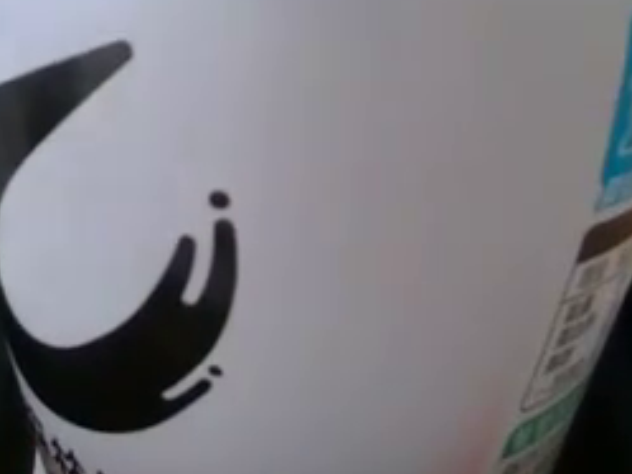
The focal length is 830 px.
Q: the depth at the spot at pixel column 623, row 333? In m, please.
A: About 0.099m.
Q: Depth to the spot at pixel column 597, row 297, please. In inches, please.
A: About 3.0in.
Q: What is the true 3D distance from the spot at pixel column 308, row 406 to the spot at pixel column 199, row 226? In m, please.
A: About 0.018m.
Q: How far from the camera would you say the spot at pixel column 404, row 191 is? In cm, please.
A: About 6.2cm.
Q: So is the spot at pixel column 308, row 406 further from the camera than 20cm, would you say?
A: No.
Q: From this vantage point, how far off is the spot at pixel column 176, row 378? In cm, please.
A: About 7.0cm.
